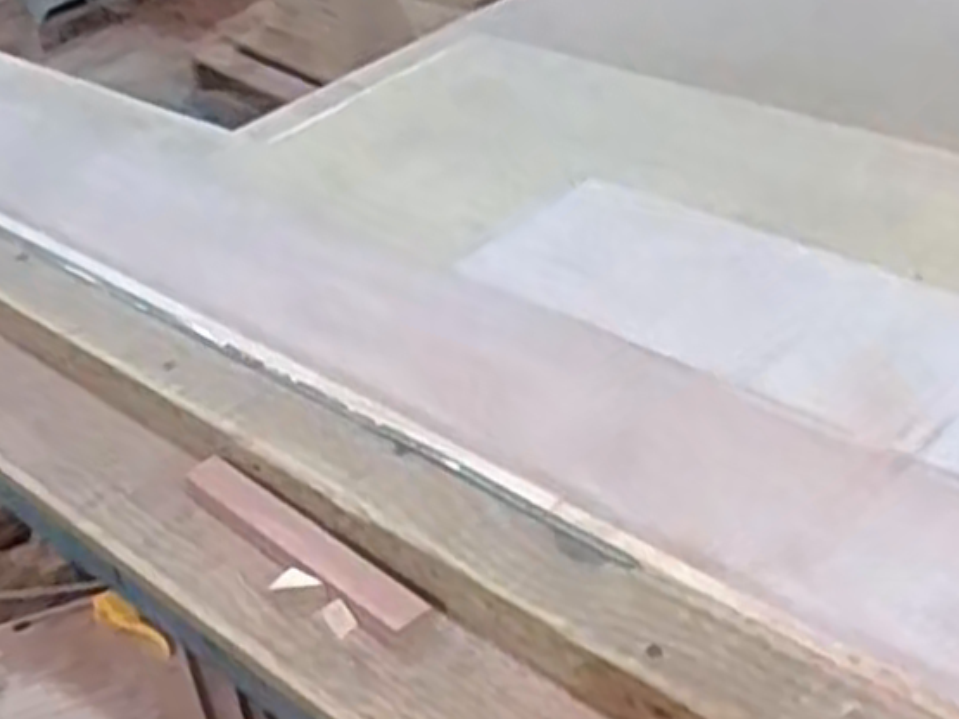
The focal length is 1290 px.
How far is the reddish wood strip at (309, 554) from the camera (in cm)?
90.7
